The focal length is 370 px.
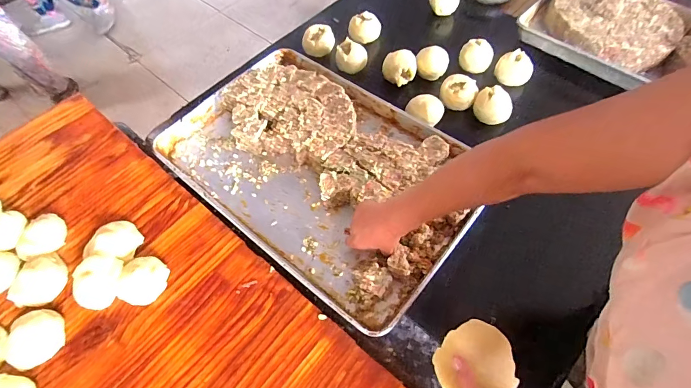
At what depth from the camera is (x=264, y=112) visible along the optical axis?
782 mm

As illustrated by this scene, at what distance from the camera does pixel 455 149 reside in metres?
0.74

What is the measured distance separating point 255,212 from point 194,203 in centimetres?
11.2

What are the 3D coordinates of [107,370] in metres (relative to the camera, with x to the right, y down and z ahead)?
(-0.353, 0.261, 0.547)

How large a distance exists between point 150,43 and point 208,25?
1.176ft

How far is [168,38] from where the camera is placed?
2157 millimetres

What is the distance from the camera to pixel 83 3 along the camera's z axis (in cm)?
205.6

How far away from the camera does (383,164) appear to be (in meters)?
0.70

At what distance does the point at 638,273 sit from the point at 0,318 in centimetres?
85.6

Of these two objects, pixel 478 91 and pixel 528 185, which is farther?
pixel 478 91

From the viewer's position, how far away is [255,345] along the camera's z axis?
21.90 inches

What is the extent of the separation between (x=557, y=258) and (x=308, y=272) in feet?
1.45

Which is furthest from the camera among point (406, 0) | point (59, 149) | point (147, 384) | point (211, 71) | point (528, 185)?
point (211, 71)

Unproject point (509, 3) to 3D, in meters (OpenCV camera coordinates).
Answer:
(0.467, -0.541, 1.051)

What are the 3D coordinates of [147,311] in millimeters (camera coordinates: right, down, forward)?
(-316, 188, 588)

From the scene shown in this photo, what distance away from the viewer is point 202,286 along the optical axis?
605 mm

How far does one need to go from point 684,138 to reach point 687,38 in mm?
943

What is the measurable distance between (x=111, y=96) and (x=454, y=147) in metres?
1.80

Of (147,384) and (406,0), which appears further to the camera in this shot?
(406,0)

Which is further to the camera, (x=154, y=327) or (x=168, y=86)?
(x=168, y=86)

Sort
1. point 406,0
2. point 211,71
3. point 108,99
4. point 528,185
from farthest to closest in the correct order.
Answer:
point 211,71
point 108,99
point 406,0
point 528,185

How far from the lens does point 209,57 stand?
2.08 m

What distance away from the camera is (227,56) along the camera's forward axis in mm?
2102
